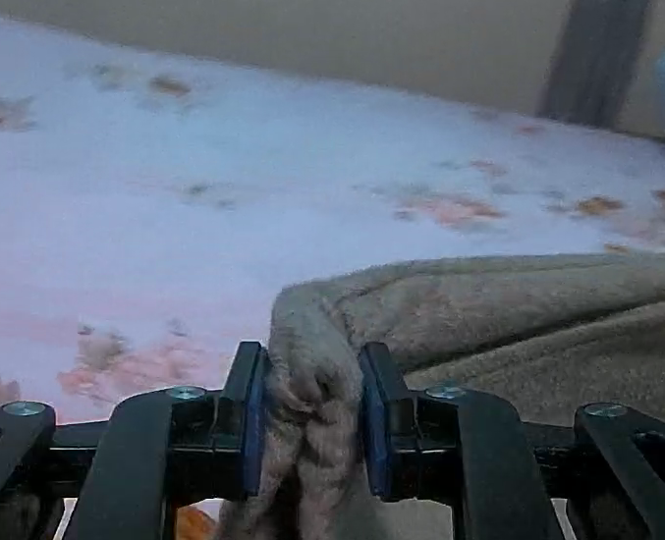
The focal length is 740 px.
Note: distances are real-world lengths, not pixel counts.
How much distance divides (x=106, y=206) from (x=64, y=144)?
13.8 cm

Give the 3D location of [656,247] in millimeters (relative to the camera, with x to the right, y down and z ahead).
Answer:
(365, -18, 780)

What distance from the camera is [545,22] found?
179.7 centimetres

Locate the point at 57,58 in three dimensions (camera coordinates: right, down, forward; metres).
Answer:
(-0.377, -0.283, 0.935)

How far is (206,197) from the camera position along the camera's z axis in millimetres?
623

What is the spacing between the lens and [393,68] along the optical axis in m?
1.74

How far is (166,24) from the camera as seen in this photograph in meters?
1.55

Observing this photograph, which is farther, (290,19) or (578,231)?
(290,19)

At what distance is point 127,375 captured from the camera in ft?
1.26

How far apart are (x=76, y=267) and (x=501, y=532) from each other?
43.6cm

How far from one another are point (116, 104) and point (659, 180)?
0.82 m

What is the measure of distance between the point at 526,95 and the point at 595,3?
311mm

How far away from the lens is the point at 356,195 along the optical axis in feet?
2.33

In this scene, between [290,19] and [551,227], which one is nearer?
[551,227]

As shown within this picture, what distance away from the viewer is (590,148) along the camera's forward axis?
118.1 centimetres

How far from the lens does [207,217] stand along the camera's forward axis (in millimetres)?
590

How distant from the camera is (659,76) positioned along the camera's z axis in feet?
4.47

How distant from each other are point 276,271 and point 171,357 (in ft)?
0.47

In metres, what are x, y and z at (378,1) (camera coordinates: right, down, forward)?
(0.111, -0.626, 1.657)

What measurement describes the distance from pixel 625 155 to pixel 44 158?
96.8 centimetres
